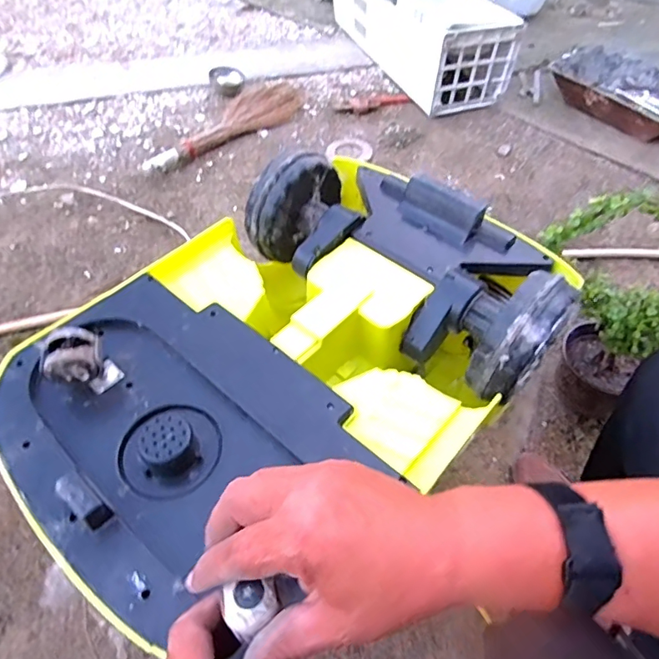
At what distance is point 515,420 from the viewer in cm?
96.5

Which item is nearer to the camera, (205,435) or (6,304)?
(205,435)

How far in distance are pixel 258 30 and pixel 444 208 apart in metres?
1.76

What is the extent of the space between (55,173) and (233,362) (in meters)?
1.20

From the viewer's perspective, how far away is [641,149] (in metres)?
1.56

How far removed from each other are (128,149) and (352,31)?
1.06 meters

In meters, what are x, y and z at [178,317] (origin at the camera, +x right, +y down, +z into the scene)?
(-0.181, -0.014, 0.601)

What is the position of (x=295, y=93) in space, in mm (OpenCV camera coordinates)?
(-115, -802, 1706)

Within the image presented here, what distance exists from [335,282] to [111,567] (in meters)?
0.40

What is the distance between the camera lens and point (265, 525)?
260 millimetres

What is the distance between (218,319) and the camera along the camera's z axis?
59.7cm

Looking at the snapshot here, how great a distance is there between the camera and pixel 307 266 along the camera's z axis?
699 millimetres

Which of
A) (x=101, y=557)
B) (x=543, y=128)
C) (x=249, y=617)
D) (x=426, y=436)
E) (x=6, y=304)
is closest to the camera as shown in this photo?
(x=249, y=617)

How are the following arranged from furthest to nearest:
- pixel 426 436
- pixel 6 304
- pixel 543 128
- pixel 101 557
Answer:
pixel 543 128 → pixel 6 304 → pixel 426 436 → pixel 101 557

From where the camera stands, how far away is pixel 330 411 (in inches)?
20.77

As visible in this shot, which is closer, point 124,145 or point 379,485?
point 379,485

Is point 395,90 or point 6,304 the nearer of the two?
point 6,304

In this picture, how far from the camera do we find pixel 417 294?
64.9cm

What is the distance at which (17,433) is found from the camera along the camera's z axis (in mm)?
500

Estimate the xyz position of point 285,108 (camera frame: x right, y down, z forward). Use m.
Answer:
(-0.146, -0.736, 1.666)

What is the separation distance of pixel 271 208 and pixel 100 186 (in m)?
0.92

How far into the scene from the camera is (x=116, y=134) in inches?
61.86

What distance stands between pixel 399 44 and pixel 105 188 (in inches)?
43.21
